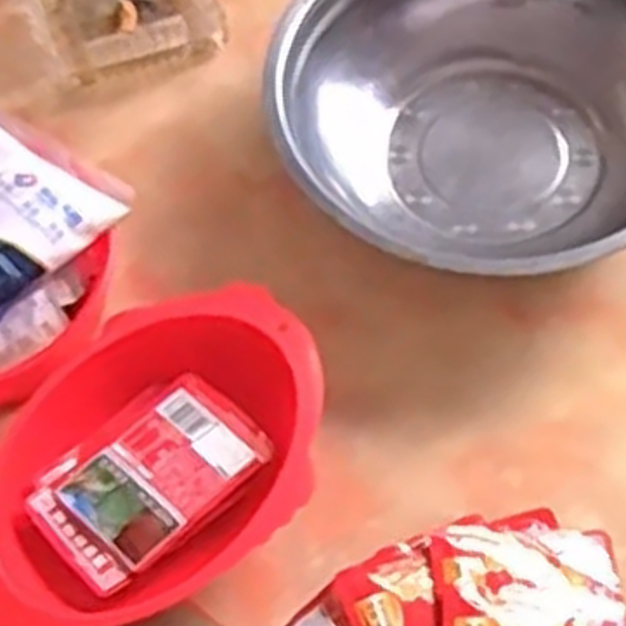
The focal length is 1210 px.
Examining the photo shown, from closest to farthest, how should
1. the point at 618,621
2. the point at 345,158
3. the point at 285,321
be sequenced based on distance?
the point at 618,621
the point at 285,321
the point at 345,158

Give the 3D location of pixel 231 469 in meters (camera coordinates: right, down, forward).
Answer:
(-0.043, 0.082, 0.631)

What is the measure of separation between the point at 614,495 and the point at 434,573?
0.114 m

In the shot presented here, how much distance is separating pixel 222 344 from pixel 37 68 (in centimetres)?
27.3

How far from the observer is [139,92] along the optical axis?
0.811 metres

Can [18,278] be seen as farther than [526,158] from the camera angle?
No

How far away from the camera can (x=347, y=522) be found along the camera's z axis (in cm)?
63.2

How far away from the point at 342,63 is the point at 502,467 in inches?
11.03

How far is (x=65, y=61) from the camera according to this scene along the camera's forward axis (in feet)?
2.659

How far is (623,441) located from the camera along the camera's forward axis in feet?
2.122

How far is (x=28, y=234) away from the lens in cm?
66.2

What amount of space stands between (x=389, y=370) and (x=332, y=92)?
0.605ft

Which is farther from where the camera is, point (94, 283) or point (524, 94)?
point (524, 94)

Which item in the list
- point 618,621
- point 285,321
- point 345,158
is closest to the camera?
point 618,621

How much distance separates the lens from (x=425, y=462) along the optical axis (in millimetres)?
651

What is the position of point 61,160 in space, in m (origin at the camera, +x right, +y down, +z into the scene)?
(-0.143, -0.086, 0.716)

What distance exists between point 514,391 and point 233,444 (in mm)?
160

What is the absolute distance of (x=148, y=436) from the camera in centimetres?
64.3

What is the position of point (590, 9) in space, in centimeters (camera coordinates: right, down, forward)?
(16.2, -17.6, 71.5)

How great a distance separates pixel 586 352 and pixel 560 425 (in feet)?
0.161

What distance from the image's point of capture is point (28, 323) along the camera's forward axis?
679 millimetres

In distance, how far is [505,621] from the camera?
570 mm

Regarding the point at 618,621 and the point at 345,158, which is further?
the point at 345,158
